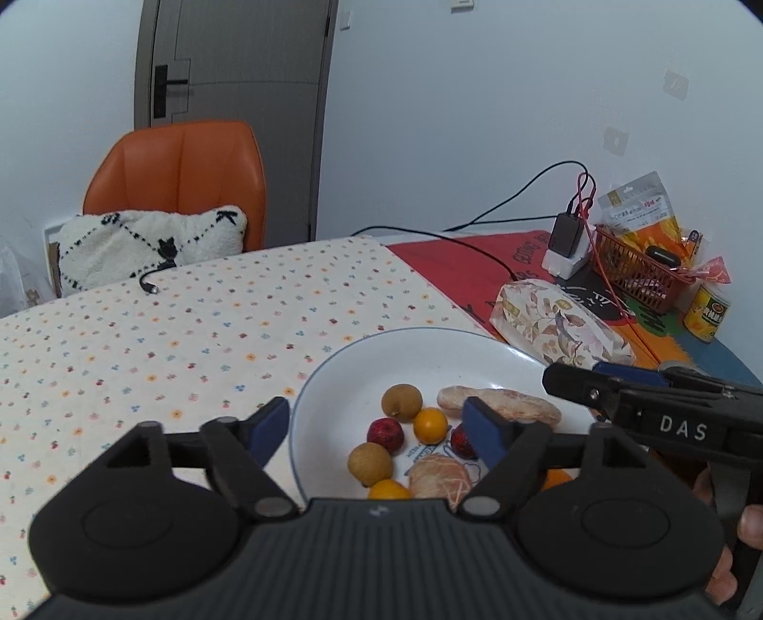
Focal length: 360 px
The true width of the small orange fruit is 2.3 cm.
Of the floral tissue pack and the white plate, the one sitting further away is the floral tissue pack.
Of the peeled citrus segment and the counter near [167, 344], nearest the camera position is the peeled citrus segment.
